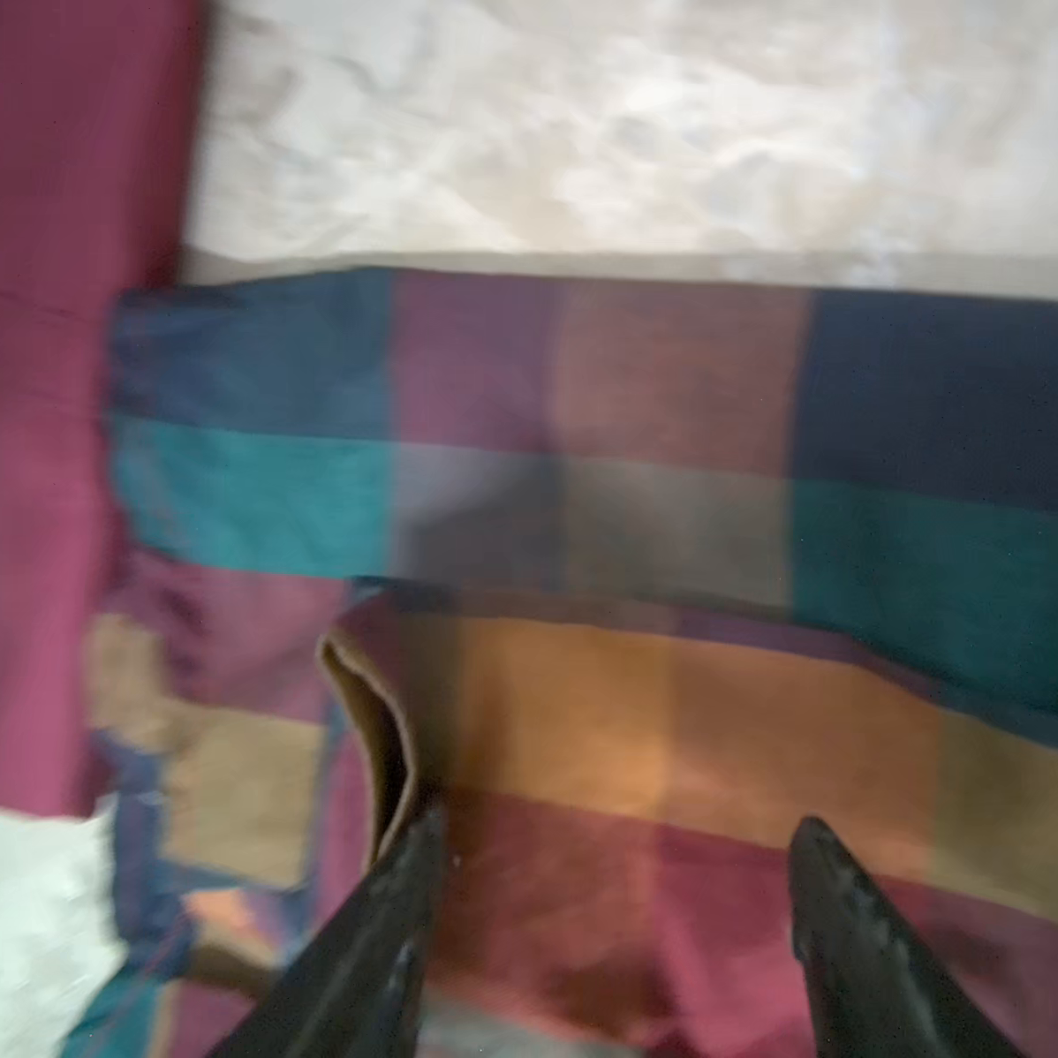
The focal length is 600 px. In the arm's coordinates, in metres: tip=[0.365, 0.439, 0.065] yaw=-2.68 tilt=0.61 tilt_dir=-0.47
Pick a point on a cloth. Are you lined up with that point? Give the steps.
Cloth: at (10, 117)
Spot straight below the gripper: (659, 795)
Error right in the image ≈ -0.183 m
Error up in the image ≈ 0.157 m
Image right, in the arm's axes = (cos(yaw), sin(yaw)) = (cos(-2.68), sin(-2.68)) = (-0.895, -0.445)
Image up, in the arm's axes = (-sin(yaw), cos(yaw)) = (0.445, -0.895)
Move = error right × image right + error up × image up = -0.183 × (-0.895, -0.445) + 0.157 × (0.445, -0.895) = (0.234, -0.059) m
New position = tip + move = (0.365, 0.439) + (0.234, -0.059) = (0.599, 0.380) m
Length of the move = √(0.234² + (-0.059)²) = 0.241 m
Lined up (within 0.02 m)? 0.241 ≥ 0.02, so no
